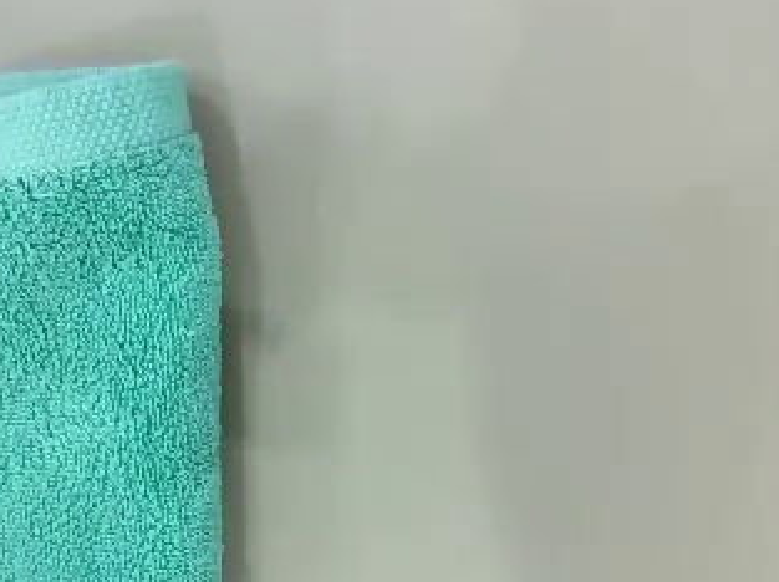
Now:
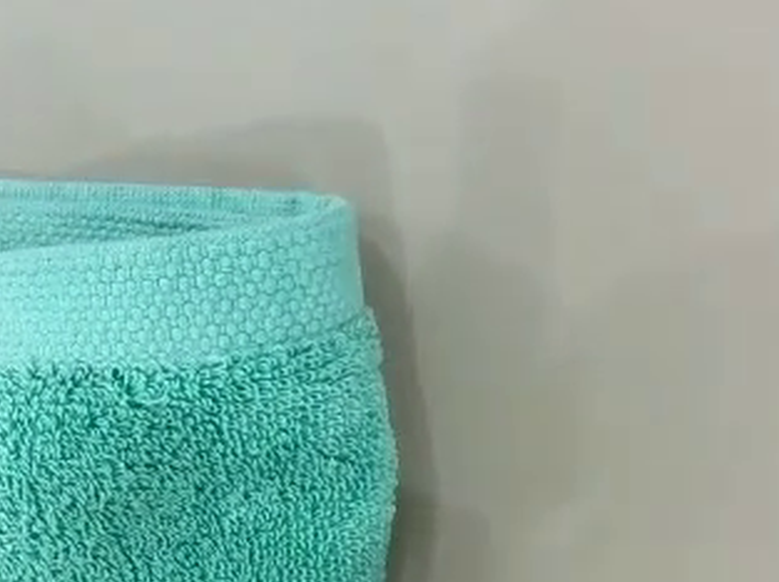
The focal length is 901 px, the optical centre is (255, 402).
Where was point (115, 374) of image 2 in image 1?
[20, 180]
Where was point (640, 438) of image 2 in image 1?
[405, 222]
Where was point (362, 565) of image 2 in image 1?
[195, 310]
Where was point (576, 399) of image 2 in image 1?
[354, 196]
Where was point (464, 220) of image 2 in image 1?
[268, 77]
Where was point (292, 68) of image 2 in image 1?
out of view
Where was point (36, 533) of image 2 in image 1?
out of view
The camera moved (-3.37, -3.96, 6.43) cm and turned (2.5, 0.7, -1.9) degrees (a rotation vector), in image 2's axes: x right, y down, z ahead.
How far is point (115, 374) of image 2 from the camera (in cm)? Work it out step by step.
In image 1: (20, 180)
Lens distortion: too large to triangulate
Estimated depth ≈ 13.9 cm
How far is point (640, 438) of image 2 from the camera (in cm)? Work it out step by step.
In image 1: (405, 222)
Lens distortion: too large to triangulate
Estimated depth ≈ 15.1 cm
